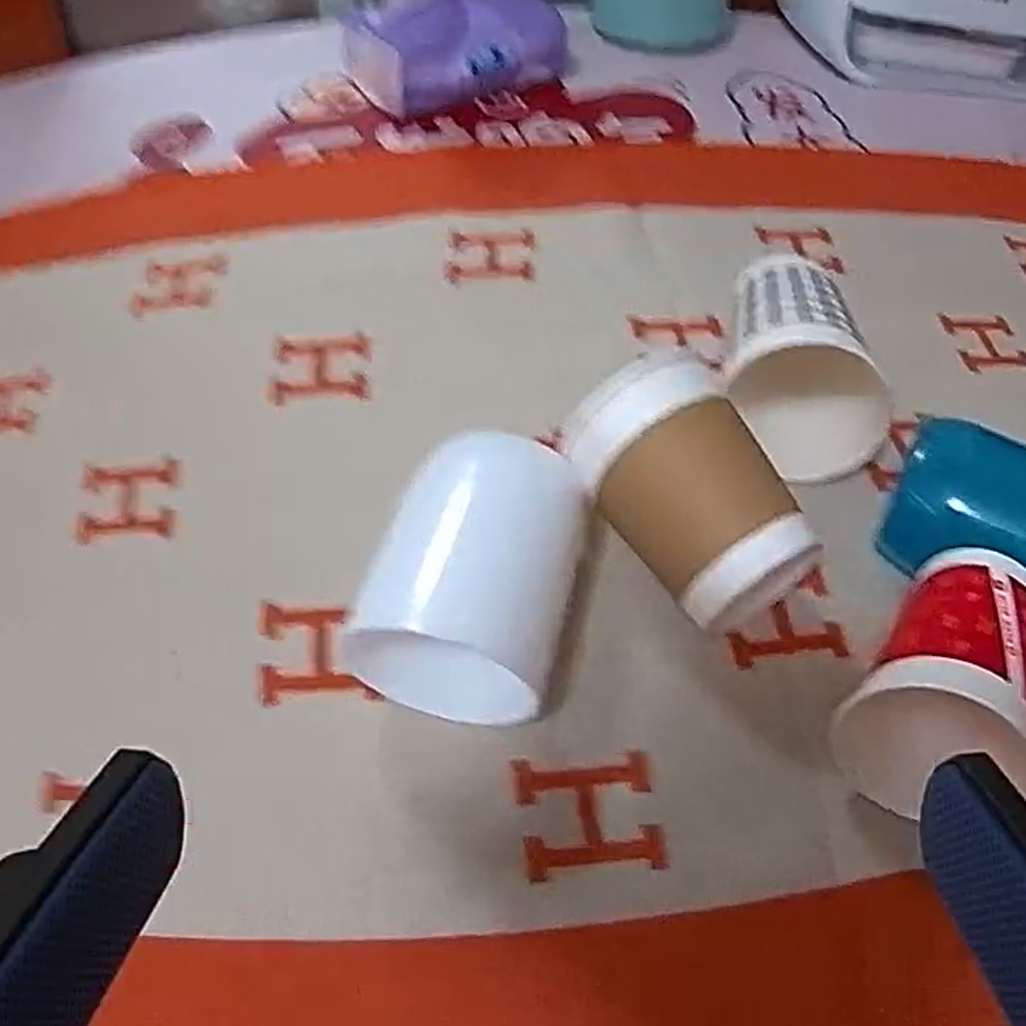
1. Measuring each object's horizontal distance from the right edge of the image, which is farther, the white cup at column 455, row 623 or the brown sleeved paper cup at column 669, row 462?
the white cup
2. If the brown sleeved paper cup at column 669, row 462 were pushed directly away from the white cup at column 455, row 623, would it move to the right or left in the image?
right
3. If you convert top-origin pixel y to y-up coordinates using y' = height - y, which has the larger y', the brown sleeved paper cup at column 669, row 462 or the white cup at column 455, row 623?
the brown sleeved paper cup
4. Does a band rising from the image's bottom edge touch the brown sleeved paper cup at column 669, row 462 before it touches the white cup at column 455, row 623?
no
